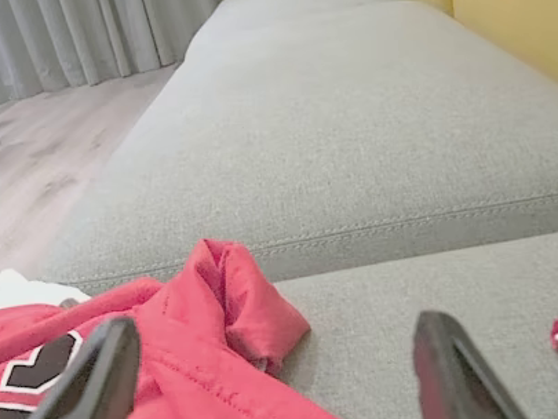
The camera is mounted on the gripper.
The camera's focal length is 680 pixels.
Which is farther away in this picture, point (514,84) or point (525,336)? Reply in plain English.
That's point (514,84).
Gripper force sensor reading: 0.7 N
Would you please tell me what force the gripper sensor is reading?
0.7 N
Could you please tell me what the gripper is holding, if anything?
The gripper does not appear to be holding anything.
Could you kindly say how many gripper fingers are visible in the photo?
Two fingers
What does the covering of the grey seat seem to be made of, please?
Woven fabric
